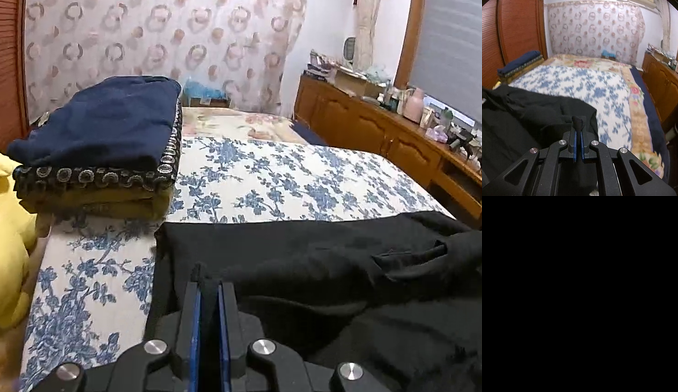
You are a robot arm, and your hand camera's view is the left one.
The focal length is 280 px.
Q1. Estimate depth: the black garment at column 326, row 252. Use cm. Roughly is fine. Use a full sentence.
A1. The camera is separated from the black garment at column 326, row 252 by 19 cm.

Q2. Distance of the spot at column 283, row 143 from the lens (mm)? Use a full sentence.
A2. The spot at column 283, row 143 sits 570 mm from the camera.

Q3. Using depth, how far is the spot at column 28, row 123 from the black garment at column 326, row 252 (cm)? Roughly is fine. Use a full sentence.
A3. As the crow flies, the spot at column 28, row 123 to the black garment at column 326, row 252 is 143 cm.

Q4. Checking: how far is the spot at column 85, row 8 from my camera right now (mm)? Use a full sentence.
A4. The distance between the lens and the spot at column 85, row 8 is 1489 mm.

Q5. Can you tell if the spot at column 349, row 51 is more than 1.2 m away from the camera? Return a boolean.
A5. True

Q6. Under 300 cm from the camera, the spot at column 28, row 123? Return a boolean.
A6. True

